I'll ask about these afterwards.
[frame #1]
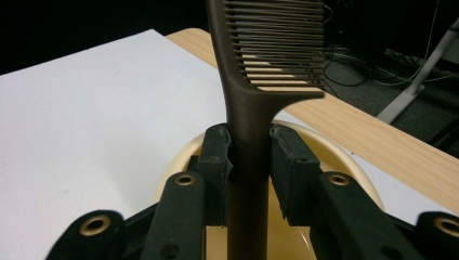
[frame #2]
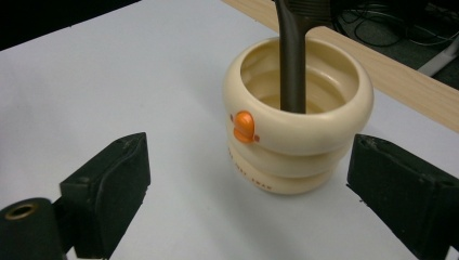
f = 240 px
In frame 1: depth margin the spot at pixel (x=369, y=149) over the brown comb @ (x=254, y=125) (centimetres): 17
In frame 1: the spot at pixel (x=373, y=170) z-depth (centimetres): 22
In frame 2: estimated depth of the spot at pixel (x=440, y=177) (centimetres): 7
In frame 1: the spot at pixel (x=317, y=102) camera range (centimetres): 32
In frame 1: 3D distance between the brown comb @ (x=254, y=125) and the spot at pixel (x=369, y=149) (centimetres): 23
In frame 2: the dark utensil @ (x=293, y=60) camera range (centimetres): 16
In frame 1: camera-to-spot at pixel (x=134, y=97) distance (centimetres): 30
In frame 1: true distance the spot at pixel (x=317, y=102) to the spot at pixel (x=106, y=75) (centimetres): 30
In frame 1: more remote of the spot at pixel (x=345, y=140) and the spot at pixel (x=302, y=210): spot at pixel (x=345, y=140)
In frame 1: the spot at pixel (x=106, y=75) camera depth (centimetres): 34
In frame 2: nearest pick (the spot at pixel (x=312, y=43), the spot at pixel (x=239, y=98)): spot at pixel (x=239, y=98)
